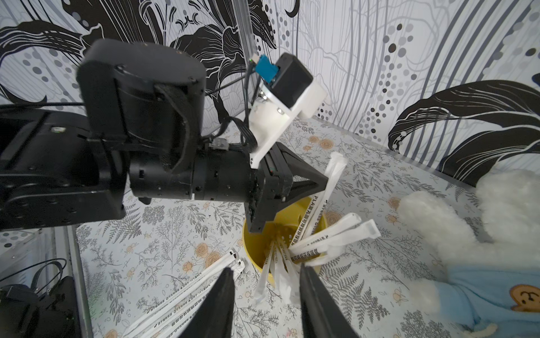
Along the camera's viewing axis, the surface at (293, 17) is 51cm out.
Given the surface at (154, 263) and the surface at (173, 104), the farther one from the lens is the surface at (154, 263).
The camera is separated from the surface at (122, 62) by 11cm.
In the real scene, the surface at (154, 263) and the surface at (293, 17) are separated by 67cm, point to point.
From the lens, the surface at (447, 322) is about 28cm away.
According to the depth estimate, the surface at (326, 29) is 47cm from the camera.
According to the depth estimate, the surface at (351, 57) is 46cm from the camera.
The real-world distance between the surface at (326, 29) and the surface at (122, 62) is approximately 50cm.
